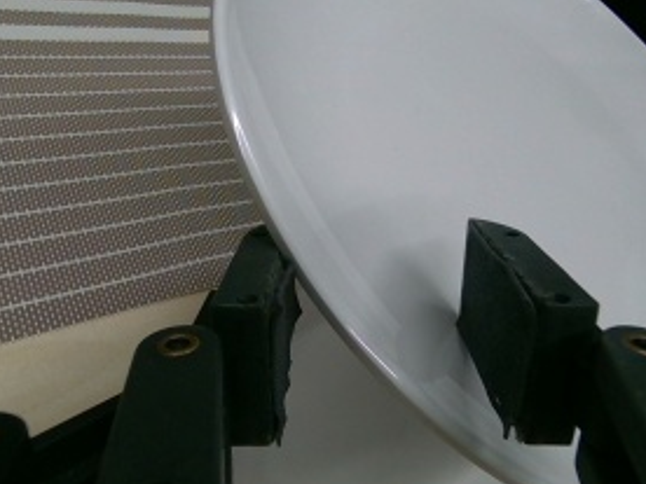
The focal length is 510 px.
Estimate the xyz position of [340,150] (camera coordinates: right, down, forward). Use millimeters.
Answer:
(4, -20, 113)

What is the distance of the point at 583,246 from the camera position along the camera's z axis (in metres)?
0.157

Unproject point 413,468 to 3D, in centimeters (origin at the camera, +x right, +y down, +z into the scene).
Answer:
(3.6, 9.0, 19.9)

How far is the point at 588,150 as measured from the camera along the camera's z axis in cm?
17.6

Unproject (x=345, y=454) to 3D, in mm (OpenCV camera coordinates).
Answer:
(8, 80, 191)

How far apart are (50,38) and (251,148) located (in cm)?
22.2

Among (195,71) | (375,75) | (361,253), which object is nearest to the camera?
(361,253)

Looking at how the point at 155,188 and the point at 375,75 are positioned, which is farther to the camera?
the point at 155,188

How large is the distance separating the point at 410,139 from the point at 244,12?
54 mm

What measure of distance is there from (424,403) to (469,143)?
0.093 meters

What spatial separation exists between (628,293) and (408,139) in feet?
0.282

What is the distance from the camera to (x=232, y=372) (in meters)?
0.075

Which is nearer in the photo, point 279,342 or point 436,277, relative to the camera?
point 279,342

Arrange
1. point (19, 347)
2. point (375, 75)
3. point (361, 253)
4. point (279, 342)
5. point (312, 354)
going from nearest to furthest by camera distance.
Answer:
1. point (279, 342)
2. point (361, 253)
3. point (375, 75)
4. point (19, 347)
5. point (312, 354)

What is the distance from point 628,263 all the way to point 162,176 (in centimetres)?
19.1

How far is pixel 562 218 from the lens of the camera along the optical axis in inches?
6.26

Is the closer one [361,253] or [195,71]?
[361,253]

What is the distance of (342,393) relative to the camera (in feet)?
0.671

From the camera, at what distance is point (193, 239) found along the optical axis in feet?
0.727

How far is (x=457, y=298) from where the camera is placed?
0.110 metres

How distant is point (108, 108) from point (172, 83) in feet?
0.129

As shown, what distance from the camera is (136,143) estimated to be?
0.239 meters

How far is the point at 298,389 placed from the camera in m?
0.198
